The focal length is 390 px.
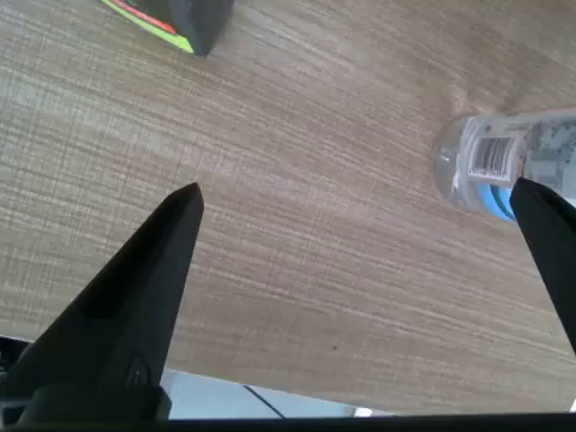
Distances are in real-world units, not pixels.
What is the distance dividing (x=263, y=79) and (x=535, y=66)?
17.3 centimetres

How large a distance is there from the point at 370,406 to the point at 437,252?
11.4 cm

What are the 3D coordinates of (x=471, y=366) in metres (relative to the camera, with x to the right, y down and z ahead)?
(0.133, 0.109, 0.273)

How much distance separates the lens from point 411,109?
0.229 m

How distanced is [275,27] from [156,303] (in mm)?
173

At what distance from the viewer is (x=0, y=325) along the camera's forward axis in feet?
0.720

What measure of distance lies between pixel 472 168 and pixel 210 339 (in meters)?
0.176

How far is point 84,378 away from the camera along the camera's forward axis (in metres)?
0.066

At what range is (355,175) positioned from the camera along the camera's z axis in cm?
23.1

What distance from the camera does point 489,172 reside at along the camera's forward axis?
179 millimetres

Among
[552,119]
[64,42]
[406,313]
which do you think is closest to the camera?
[552,119]

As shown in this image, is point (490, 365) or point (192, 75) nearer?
point (192, 75)

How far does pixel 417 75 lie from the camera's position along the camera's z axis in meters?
0.225

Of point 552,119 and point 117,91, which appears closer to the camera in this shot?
point 552,119

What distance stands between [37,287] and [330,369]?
0.573 ft

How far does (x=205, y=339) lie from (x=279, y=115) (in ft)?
0.449

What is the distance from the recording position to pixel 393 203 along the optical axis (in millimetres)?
238

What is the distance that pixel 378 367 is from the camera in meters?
0.260

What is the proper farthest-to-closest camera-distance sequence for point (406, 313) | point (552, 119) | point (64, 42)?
point (406, 313)
point (64, 42)
point (552, 119)

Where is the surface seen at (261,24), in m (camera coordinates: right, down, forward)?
(-0.014, -0.102, 0.209)

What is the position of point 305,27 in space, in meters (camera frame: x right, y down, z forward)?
(0.010, -0.103, 0.212)

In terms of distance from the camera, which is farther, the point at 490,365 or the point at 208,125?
the point at 490,365

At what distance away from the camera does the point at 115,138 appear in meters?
0.210
